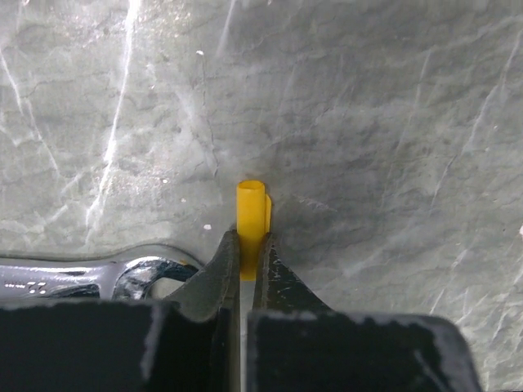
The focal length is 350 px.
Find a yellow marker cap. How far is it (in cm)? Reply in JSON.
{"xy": [252, 198], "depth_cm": 13.4}
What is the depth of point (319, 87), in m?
0.129
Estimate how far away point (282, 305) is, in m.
0.076
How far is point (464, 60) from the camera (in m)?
0.130
